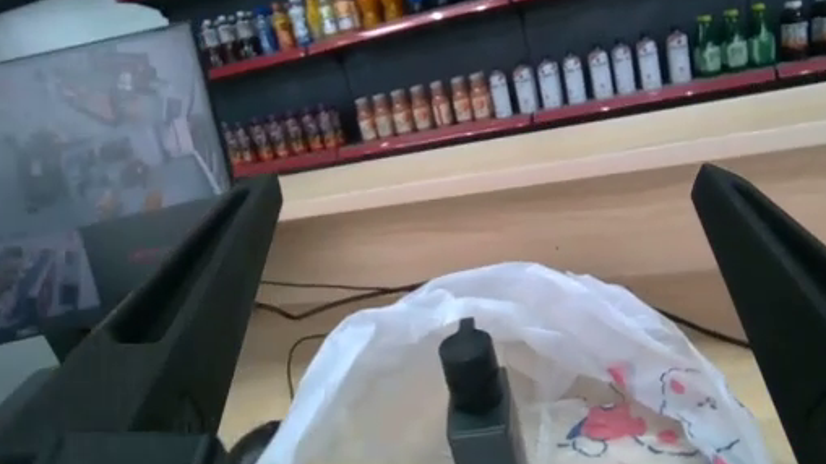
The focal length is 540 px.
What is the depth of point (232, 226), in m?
0.100
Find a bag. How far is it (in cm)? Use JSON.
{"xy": [628, 408], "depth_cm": 40.6}
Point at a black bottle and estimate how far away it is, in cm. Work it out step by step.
Pixel: (484, 440)
Opposite edges: (449, 403), (510, 392)
Size in pixels = sqrt((510 - 449)**2 + (403 - 392)**2) = 62 px
Physical size ~ 3.6 cm
Depth = focal length * physical size / size in pixels = 540 * 3.6 / 62 = 31.4 cm
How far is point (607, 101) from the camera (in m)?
1.815
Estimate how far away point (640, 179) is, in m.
0.561
